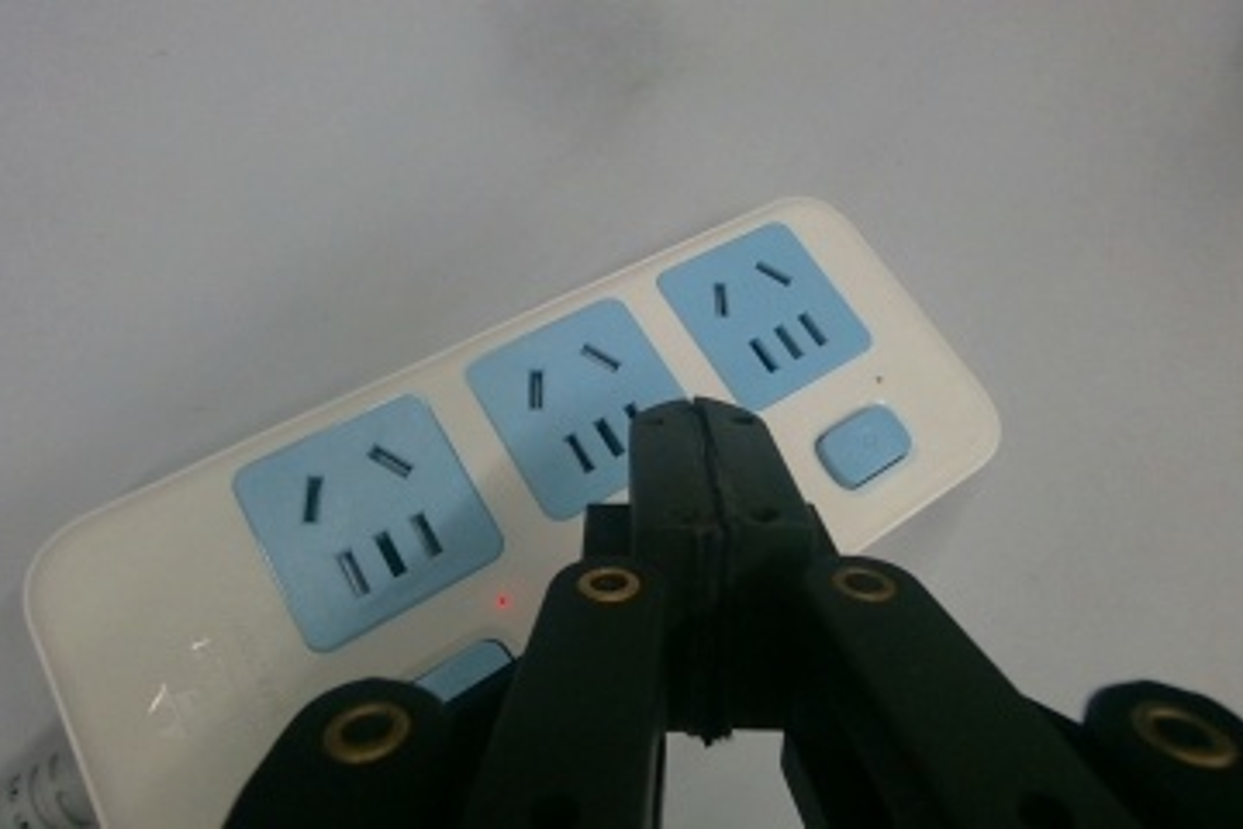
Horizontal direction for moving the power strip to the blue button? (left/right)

Right

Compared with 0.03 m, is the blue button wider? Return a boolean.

False

